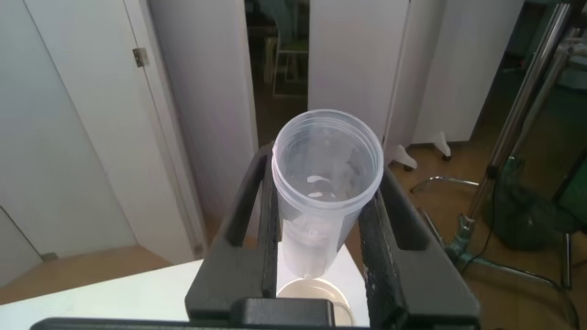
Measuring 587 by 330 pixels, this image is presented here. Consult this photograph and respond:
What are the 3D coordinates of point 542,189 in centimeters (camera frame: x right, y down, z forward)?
(136.9, 11.2, 160.6)

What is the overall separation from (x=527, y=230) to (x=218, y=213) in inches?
50.29

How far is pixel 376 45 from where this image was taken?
4.091ft

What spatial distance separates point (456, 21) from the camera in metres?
1.47

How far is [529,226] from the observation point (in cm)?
117.1

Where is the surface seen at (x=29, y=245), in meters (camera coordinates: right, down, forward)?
(-1.110, 0.325, 1.250)

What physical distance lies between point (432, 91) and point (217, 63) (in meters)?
1.29

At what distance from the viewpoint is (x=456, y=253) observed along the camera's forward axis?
1.04 m

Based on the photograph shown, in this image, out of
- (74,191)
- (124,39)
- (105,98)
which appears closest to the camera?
(124,39)

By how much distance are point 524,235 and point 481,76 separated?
0.91 meters

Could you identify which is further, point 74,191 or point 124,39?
point 74,191

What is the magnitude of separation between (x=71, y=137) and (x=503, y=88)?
122.72 inches

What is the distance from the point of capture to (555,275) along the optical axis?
1160 mm

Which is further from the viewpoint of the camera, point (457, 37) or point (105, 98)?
point (457, 37)

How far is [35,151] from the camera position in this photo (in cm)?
103.3

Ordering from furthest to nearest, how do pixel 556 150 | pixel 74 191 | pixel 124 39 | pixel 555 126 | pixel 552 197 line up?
pixel 555 126
pixel 556 150
pixel 552 197
pixel 74 191
pixel 124 39

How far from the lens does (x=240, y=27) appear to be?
2.780 ft

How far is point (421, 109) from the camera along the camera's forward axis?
5.759 ft

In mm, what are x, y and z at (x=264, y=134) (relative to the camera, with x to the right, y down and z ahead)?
(-186, -239, 2077)

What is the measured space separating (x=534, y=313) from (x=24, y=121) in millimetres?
1872

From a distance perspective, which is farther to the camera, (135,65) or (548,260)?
(548,260)

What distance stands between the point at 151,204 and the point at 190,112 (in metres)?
0.37

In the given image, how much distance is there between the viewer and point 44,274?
1.26m
